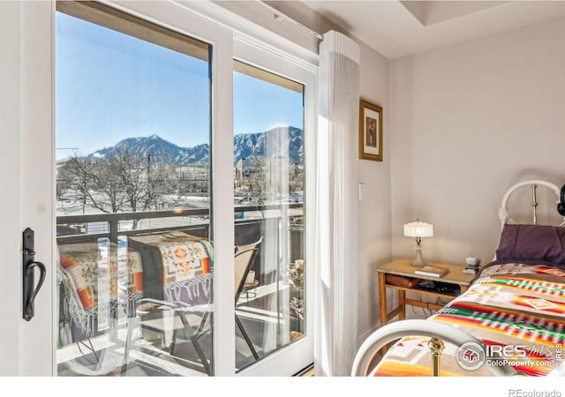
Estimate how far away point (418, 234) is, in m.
2.721
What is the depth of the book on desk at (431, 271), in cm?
254.1
